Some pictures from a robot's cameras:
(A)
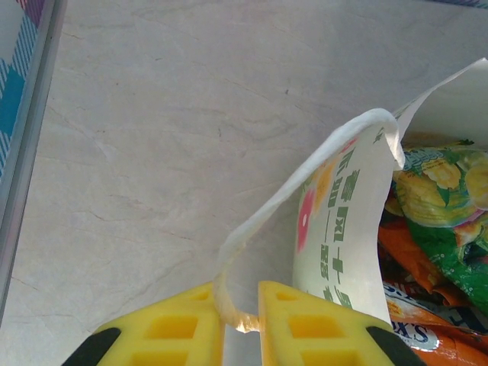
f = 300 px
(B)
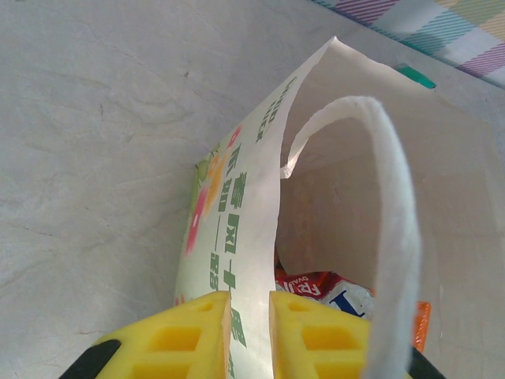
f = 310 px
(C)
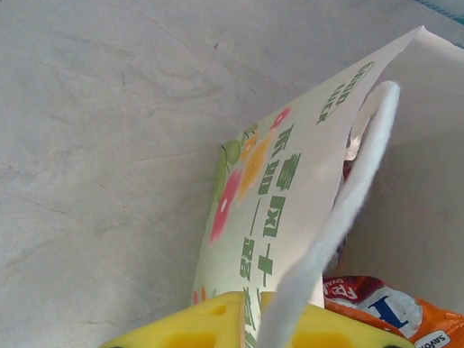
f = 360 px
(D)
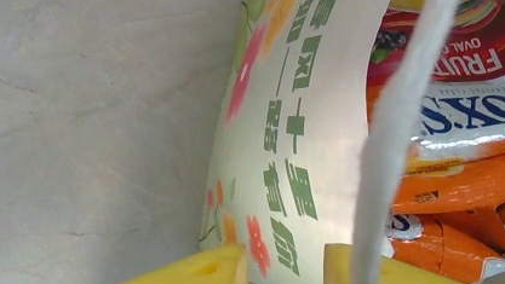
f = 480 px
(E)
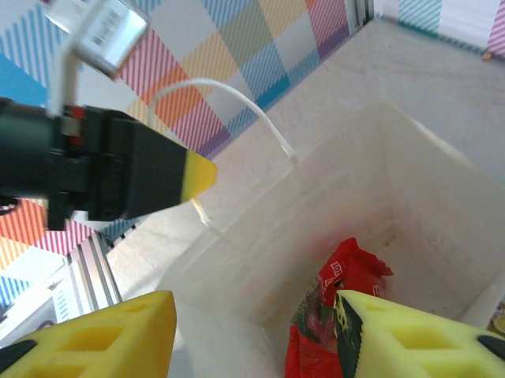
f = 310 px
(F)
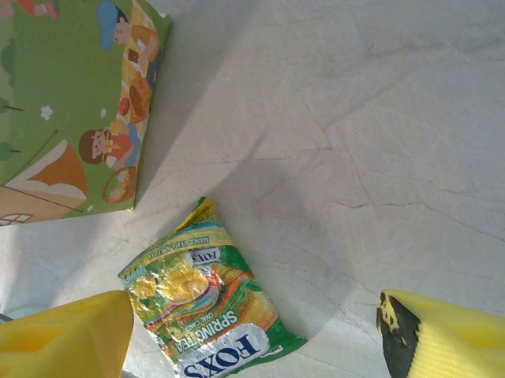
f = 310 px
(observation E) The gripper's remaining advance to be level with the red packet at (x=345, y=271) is 16.5 centimetres.
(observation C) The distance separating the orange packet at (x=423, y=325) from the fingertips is 13.9 centimetres.
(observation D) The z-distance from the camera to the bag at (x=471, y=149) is 17.9 centimetres.
